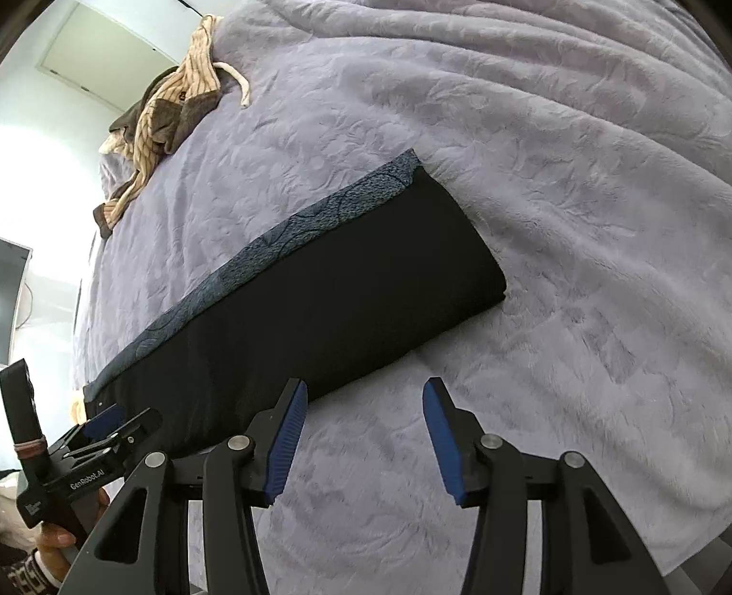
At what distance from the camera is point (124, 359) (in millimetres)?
370

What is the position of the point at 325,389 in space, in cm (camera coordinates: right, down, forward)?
(-3.1, 7.0, 21.4)

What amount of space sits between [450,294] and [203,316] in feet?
0.834

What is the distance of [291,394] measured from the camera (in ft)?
0.342

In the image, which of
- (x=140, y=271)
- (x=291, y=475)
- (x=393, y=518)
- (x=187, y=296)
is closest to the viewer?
(x=393, y=518)

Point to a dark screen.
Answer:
(1, 296)

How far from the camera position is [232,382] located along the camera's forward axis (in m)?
0.249

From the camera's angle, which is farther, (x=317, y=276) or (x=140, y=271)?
(x=140, y=271)

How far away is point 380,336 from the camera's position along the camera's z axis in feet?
0.655

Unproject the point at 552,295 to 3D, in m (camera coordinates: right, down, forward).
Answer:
(0.123, -0.002, 0.166)

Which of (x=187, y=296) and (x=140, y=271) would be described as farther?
(x=140, y=271)

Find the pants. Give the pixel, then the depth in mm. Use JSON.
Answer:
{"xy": [322, 309], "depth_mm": 224}

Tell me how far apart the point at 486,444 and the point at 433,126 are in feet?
0.859

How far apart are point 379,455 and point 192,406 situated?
21.7 centimetres

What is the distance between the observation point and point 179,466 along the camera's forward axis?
0.065 m

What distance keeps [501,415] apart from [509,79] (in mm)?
282

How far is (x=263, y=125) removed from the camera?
0.378 metres

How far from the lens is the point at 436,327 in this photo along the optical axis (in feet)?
0.615

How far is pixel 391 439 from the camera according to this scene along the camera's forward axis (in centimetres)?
18.5
